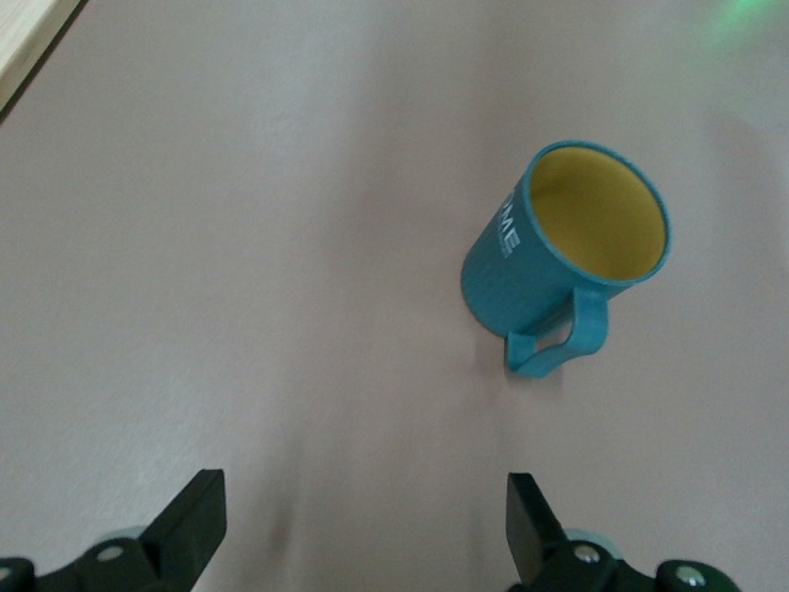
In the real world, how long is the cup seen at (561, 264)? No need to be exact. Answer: 117 mm
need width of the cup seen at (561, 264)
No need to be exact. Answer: 72 mm
